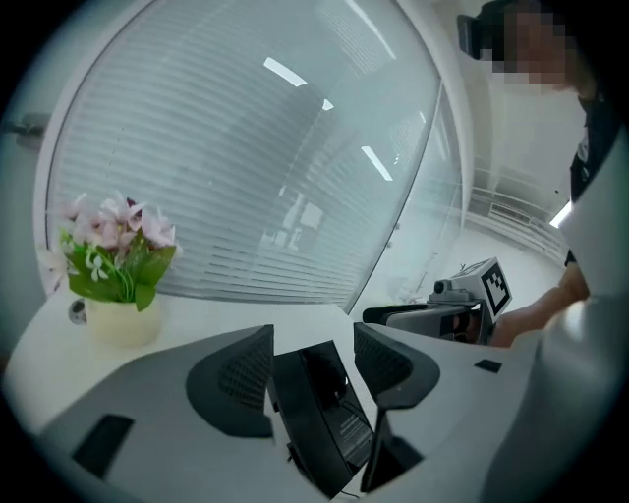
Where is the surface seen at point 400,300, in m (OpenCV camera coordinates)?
(0.779, 0.428, 1.200)

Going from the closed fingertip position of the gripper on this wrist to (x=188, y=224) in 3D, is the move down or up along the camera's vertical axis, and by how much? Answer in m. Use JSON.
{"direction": "up", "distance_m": 0.113}

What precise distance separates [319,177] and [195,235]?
0.336 m

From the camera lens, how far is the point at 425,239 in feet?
3.256

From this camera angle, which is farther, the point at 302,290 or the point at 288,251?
the point at 302,290

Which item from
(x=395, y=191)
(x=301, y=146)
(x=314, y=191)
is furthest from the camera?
(x=395, y=191)

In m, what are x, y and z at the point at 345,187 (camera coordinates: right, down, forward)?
(0.096, -0.204, 0.430)

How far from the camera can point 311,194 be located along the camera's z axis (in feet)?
1.252

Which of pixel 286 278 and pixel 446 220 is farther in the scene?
pixel 446 220

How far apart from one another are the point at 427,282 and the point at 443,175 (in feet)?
4.701

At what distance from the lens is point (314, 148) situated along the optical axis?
33.2 cm

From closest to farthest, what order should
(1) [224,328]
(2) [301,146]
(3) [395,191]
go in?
(1) [224,328] < (2) [301,146] < (3) [395,191]

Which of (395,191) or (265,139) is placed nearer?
(265,139)

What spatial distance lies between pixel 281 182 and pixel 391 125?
49.2 centimetres

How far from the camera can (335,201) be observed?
0.433 metres

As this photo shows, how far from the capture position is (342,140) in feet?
1.177

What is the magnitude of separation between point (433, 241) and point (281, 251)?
145.5 cm

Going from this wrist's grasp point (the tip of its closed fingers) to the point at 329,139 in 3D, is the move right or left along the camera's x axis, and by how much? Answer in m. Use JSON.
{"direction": "right", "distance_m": 0.033}

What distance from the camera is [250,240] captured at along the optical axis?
1.133ft

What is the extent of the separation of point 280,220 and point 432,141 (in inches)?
38.95

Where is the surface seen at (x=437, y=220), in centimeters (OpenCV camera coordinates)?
(107.3, -28.3, 105.7)

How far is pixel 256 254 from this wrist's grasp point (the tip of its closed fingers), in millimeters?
307

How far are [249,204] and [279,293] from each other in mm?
282

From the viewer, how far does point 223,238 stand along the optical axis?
12.13 inches

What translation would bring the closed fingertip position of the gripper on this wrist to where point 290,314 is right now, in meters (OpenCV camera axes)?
(-0.079, 0.131, 0.309)

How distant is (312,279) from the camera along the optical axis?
0.509 meters

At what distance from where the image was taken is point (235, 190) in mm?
281
